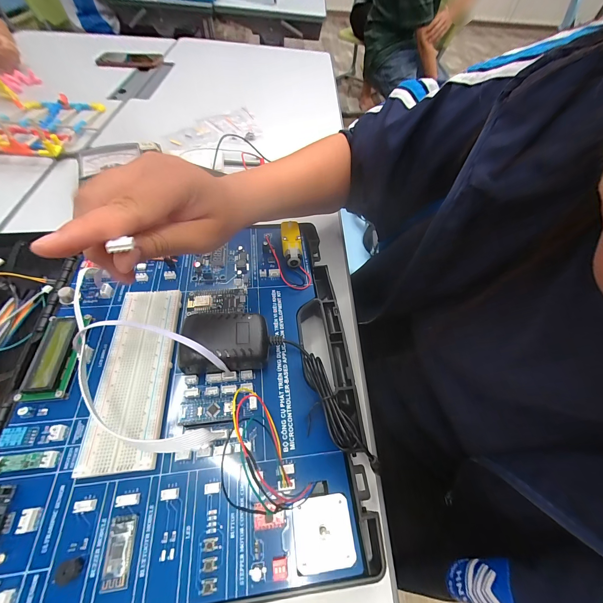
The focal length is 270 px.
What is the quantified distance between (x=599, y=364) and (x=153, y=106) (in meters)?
1.131

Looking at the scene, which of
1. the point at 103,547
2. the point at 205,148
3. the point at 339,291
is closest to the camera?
the point at 103,547

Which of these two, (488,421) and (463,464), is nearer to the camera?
(488,421)

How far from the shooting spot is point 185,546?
0.188m

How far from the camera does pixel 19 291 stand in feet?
1.000

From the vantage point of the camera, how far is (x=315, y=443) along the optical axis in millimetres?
230

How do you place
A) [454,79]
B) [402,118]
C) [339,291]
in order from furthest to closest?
[339,291] > [402,118] > [454,79]

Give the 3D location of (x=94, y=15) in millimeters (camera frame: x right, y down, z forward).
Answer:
(-921, -1273, 1202)

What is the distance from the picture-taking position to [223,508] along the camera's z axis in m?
0.201

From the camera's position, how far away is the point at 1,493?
18.3 centimetres

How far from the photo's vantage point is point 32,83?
59.6 cm

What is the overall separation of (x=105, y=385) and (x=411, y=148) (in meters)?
0.336

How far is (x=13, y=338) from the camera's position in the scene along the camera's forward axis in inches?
10.70

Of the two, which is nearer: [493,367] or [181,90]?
[493,367]

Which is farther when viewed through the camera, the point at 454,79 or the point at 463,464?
the point at 463,464

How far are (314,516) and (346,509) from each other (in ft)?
0.083

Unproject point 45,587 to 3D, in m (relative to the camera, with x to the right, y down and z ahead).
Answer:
(-0.163, 0.182, 0.172)

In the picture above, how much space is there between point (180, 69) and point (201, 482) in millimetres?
990

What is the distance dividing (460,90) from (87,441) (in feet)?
1.288

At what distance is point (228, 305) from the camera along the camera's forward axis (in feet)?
0.922

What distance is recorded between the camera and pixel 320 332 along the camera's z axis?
32.3cm

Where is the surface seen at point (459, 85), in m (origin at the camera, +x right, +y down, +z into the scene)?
(0.121, -0.165, 0.207)

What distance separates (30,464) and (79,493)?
0.138ft
